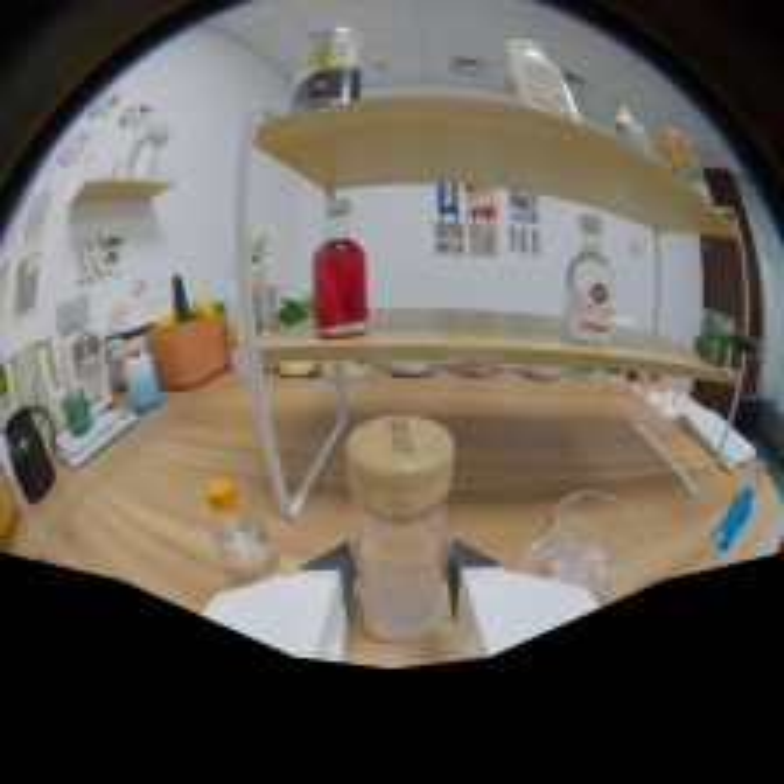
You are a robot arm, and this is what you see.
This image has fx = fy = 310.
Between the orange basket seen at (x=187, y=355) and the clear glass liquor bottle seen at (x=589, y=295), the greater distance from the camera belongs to the orange basket.
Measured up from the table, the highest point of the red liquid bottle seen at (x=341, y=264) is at 25.1 centimeters.
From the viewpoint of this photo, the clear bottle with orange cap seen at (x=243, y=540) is 15.2 centimeters away.
